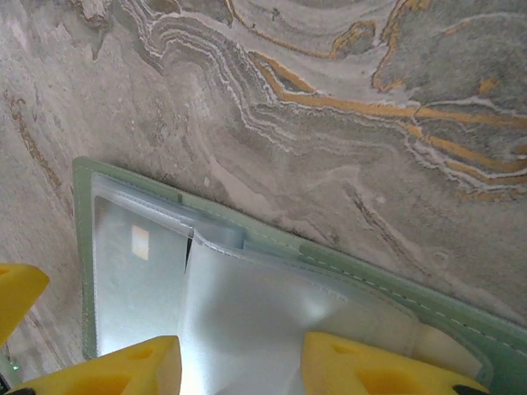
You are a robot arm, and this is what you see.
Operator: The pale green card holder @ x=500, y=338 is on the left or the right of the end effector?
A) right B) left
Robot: A
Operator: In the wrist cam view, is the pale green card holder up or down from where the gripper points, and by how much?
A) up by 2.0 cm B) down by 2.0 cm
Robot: A
